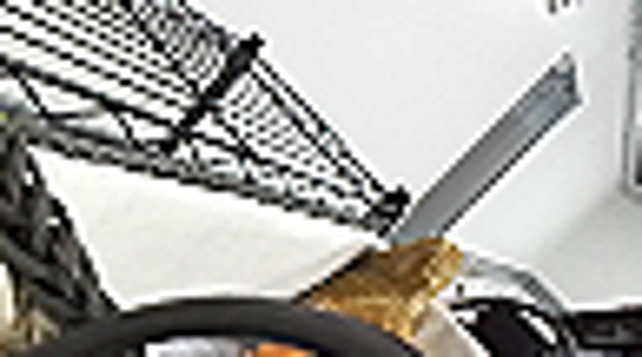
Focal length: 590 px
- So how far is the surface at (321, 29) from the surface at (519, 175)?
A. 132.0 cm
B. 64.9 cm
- A. 132.0 cm
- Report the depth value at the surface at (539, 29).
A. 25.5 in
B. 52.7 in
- B. 52.7 in
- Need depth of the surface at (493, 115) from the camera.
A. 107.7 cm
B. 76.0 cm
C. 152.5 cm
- C. 152.5 cm
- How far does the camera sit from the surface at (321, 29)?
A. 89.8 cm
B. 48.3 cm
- A. 89.8 cm
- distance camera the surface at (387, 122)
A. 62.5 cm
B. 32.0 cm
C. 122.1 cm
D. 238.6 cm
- C. 122.1 cm
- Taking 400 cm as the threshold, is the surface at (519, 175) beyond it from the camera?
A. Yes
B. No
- B. No
